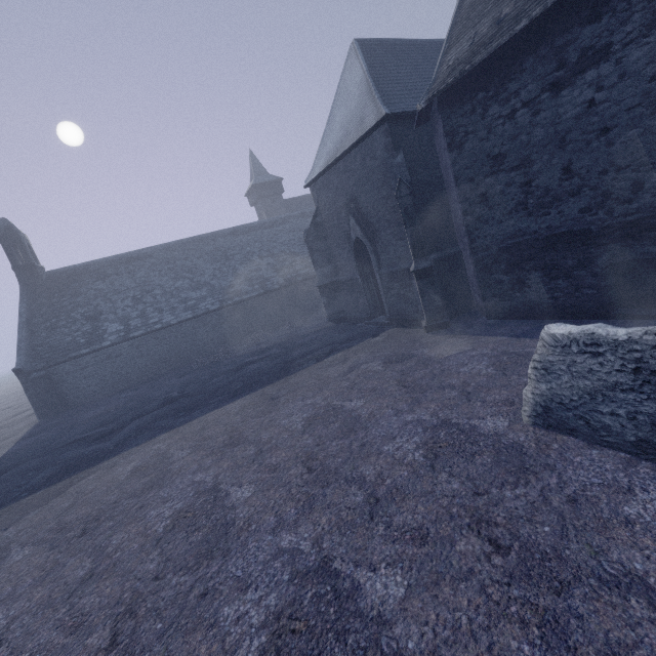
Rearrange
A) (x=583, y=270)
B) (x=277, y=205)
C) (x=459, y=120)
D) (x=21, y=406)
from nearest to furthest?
(x=583, y=270), (x=459, y=120), (x=21, y=406), (x=277, y=205)

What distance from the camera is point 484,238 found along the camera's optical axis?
10.3m

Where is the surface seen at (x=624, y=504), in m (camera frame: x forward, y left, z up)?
(3.64, -3.29, -1.96)

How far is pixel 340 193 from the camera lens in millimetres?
15156

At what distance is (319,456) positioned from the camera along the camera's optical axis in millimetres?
6449

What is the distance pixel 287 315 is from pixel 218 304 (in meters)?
5.13

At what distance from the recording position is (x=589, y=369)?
4.30 meters

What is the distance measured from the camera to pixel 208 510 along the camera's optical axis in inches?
232

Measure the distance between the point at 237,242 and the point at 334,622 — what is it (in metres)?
28.3

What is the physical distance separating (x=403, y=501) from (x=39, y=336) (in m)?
24.6

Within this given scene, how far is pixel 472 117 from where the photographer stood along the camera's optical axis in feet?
30.5

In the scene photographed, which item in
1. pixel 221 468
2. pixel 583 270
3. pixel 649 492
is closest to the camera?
pixel 649 492

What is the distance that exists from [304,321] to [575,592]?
21.5m

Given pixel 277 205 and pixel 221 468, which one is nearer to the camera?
pixel 221 468

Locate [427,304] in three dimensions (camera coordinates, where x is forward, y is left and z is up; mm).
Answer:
(11594, -3532, 815)

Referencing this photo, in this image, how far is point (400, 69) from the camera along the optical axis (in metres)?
13.8

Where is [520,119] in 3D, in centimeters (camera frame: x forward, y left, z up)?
(827, -484, 526)

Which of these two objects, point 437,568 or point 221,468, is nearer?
point 437,568

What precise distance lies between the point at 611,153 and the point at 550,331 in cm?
537

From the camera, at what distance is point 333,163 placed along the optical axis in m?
14.6

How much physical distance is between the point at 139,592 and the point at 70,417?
16.8 meters

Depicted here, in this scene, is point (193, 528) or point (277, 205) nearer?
point (193, 528)

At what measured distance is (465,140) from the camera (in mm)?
9680
